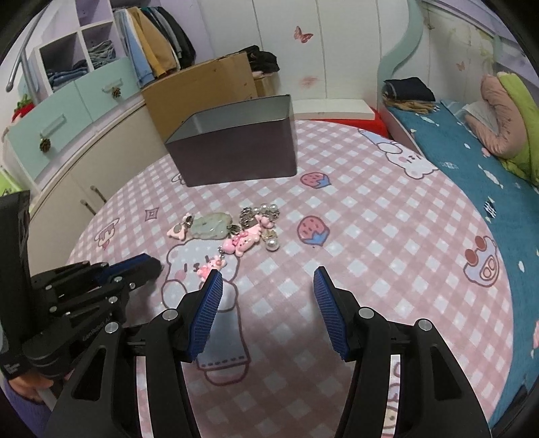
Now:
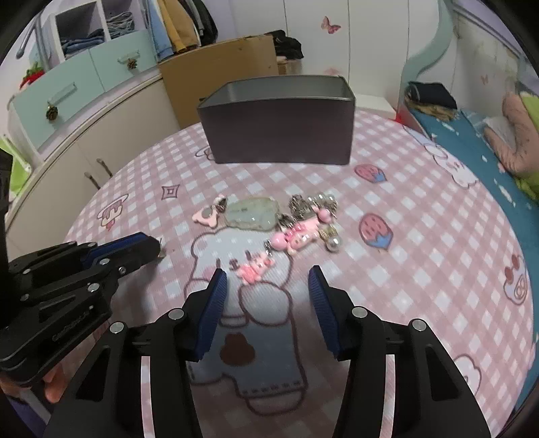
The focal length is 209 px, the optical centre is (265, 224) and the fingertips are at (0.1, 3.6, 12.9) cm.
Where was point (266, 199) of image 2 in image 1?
[221, 213]
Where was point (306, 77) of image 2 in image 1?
[260, 101]
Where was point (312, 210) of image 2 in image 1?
[255, 219]
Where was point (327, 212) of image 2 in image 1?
[267, 219]
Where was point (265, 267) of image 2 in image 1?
[217, 266]
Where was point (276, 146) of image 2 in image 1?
[231, 167]
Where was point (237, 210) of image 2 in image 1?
[199, 224]
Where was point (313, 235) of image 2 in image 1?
[254, 239]
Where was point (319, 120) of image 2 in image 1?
[260, 142]
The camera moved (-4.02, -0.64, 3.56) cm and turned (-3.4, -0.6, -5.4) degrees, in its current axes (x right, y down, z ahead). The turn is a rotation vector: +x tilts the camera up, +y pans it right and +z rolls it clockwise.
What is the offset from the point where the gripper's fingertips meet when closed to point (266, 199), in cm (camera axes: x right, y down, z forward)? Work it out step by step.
Match in image 1: (221, 213)
Lens distortion: small
Without the rotation = (221, 213) rotated by (3.4, 0.6, 5.4) degrees = (225, 197)
Parallax in x = 225 − 266 = -41 px
Pixels from centre = 225 − 265 = -40 px
Depth = (focal length × move right − pixels from centre × move ahead) ÷ parallax = (209 × (-4.02) − (-40) × 3.56) ÷ (-41) = (-840.18 − (-142.4)) ÷ (-41) = -697.78 ÷ (-41) = 17.0 cm
Right of the camera = (x − centre x) × depth ÷ focal length = (266 − 265) × 17.0 ÷ 209 = 0.1 cm
Down from the camera = (y − centre y) × depth ÷ focal length = (199 − 224) × 17.0 ÷ 209 = -2.0 cm
Offset = (right, down, depth) − fingertips = (0.1, -2.0, 17.0) − (0.1, 3.6, 12.9) = (0.0, -5.6, 4.1) cm
Would closing now pinch that exact spot? no
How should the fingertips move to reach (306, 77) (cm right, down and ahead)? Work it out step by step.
Match in image 1: (260, 101)
Lens distortion: too large to triangulate
Depth ≈ 19.9 cm
Right of the camera ≈ 4.8 cm
Down from the camera ≈ -17.3 cm
Offset = (right, down, depth) − fingertips = (4.8, -17.3, 19.9) − (0.1, 3.6, 12.9) = (4.7, -20.9, 7.0) cm
Would closing now pinch that exact spot? no
